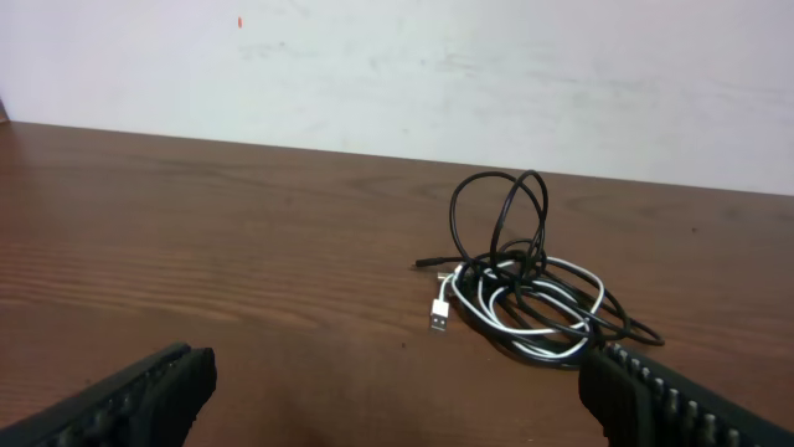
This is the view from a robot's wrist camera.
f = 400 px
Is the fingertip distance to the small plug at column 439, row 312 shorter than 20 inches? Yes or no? yes
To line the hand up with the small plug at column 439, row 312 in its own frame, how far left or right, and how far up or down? right 1.3 inches, down 5.4 inches
